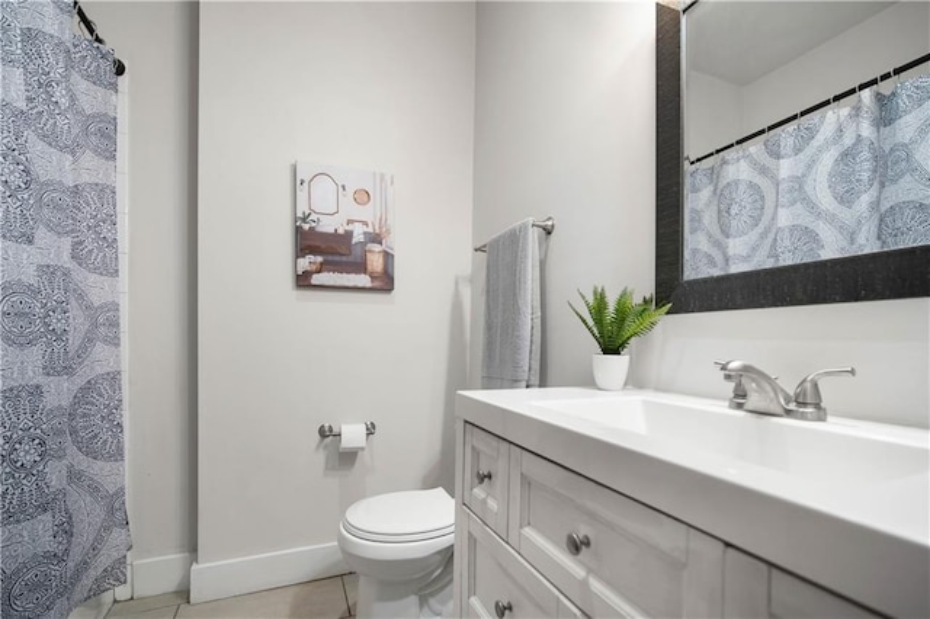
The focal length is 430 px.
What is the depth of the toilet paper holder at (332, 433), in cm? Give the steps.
Endpoints: (317, 431), (376, 428)
Real span ≈ 25.4 cm
Span in the image = √((376 - 317)² + (431 - 428)²) = 59 px
Distance from the camera = focal length · real span / span in the image = 430 · 25.4 / 59 = 185.1 cm
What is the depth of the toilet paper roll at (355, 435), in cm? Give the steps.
Endpoints: (339, 436), (367, 436)
Real span ≈ 11.9 cm
Span in the image = 367 - 339 = 28 px
Distance from the camera = focal length · real span / span in the image = 430 · 11.9 / 28 = 182.8 cm
